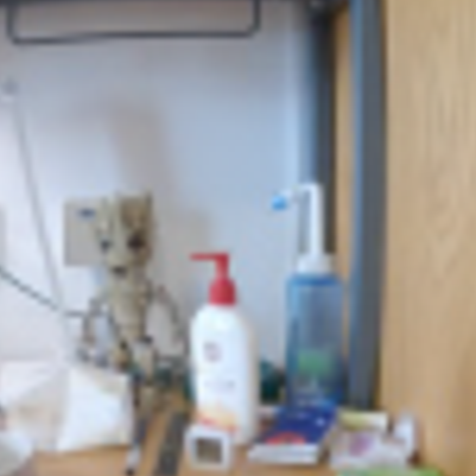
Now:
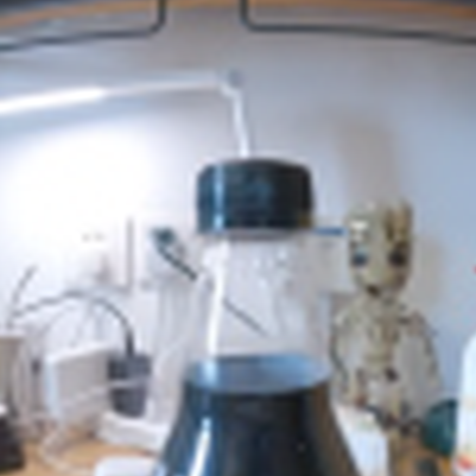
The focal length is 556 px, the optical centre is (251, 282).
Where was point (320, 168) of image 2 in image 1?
[96, 153]
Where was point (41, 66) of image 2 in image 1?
out of view
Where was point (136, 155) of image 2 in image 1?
out of view
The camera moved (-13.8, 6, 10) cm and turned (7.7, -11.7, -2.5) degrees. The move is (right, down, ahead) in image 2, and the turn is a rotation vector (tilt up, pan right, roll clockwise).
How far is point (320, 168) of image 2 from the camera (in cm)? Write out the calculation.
Same point in image 1: (96, 153)
Lens distortion: too large to triangulate
Depth by eye ≈ 67.3 cm
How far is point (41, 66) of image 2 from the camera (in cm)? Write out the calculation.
Same point in image 1: out of view, so can't triangulate
Depth by eye ≈ 66.8 cm
